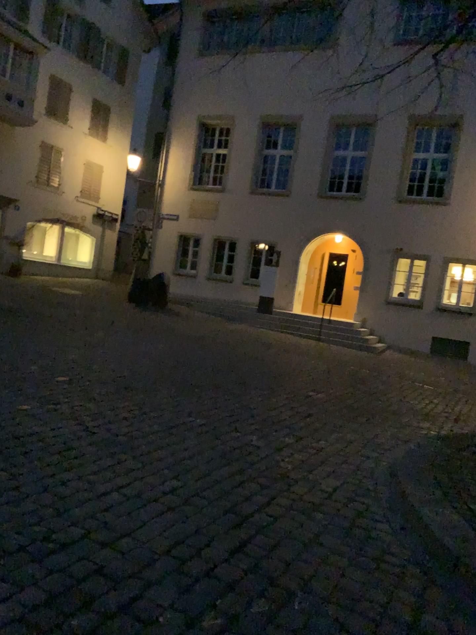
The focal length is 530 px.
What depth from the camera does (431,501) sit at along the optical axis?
11.3 feet

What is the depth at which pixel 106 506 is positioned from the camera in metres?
2.83

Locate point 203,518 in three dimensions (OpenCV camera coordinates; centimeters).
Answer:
(-18, 113, 288)

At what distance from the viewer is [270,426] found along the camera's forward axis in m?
4.98

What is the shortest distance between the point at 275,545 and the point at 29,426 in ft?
6.80

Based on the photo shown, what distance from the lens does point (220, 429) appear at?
182 inches

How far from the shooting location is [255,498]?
3.27 metres

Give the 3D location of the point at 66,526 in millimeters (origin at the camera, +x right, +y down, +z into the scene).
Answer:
(-827, 1046, 2561)

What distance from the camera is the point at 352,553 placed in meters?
2.74

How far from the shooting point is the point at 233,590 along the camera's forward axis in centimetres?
227

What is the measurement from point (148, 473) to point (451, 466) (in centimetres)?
233

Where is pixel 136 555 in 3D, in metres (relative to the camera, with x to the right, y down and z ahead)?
(-0.46, 1.12, 2.40)

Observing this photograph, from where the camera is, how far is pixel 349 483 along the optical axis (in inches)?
147

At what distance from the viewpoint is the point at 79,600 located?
2033 millimetres
